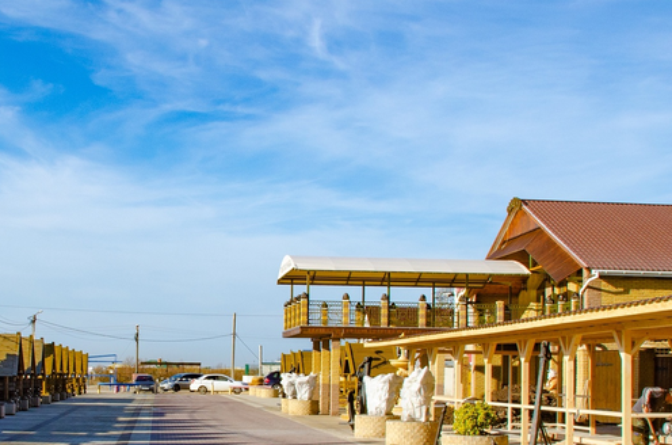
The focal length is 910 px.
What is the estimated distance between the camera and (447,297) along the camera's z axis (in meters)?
35.4

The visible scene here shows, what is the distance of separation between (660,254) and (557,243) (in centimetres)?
300

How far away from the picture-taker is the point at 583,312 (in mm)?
14120

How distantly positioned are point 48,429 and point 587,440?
15538mm

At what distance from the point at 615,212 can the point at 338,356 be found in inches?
432

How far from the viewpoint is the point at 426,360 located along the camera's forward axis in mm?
30164

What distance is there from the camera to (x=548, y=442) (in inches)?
698

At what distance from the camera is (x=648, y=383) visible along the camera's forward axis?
90.5ft

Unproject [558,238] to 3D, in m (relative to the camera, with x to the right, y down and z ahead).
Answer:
(6.44, 0.58, 28.79)

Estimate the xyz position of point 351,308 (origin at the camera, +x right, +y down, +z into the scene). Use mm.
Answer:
(501, 3169, 33491)

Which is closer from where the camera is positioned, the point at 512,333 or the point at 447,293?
the point at 512,333

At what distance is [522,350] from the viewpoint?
19.1m

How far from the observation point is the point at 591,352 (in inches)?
963

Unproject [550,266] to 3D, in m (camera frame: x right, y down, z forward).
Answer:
(6.45, 1.47, 29.74)

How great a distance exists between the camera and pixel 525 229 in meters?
33.0

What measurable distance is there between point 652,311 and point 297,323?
22.1m

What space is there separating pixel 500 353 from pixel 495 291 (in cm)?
1077

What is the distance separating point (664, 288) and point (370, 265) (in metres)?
9.41

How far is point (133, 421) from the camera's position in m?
30.4
